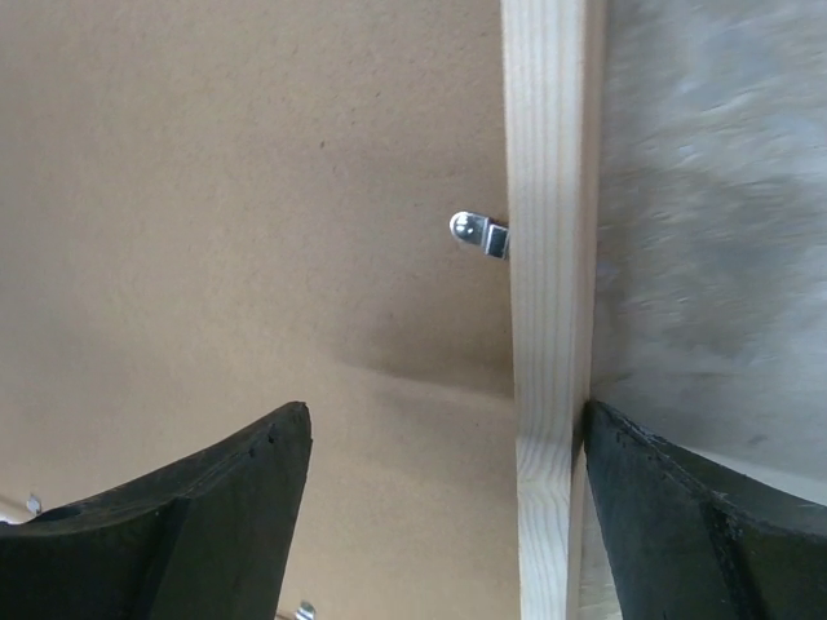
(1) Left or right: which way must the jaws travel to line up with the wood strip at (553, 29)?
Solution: right
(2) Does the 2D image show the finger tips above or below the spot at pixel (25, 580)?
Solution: above
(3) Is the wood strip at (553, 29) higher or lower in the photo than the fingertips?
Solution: higher
